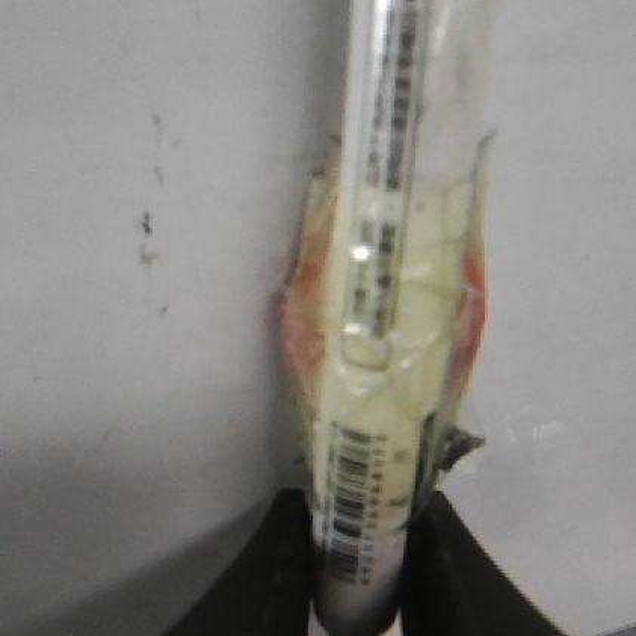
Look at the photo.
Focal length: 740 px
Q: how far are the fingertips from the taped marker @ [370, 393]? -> 4cm
